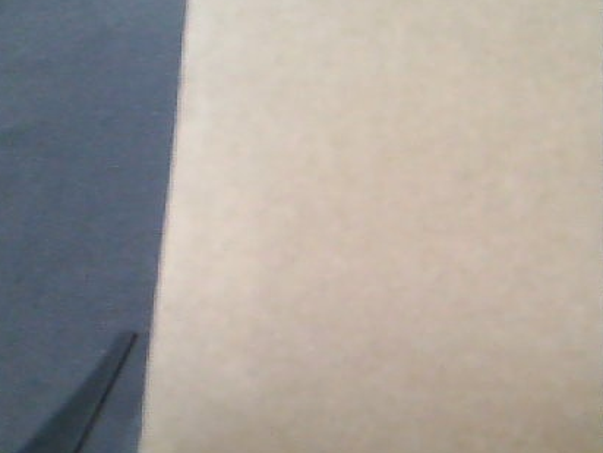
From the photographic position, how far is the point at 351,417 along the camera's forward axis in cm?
8.0

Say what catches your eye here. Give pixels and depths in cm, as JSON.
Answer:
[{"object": "tan cardboard box", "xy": [387, 205], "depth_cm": 8.2}, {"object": "dark grey conveyor", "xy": [30, 145], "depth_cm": 64.7}]

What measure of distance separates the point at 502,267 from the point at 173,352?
0.123 feet

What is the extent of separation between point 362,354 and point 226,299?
0.64 inches

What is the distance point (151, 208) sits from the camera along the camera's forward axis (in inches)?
22.07

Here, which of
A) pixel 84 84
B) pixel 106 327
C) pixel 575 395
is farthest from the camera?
pixel 84 84

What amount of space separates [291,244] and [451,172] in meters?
0.020

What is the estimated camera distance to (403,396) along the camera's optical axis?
0.080 m

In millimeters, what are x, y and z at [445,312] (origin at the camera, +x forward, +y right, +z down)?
(80, 16, 10)

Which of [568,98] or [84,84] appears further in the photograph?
[84,84]

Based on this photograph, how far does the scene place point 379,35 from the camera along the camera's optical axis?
0.275 ft

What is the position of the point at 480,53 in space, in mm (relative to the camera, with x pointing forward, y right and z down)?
(82, 21, -20)

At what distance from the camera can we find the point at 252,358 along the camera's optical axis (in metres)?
0.082

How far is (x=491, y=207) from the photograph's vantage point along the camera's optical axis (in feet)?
0.261

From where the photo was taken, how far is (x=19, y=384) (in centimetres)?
46.1

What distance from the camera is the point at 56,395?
45.1cm

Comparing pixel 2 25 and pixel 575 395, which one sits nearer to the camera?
pixel 575 395

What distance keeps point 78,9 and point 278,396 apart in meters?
0.813
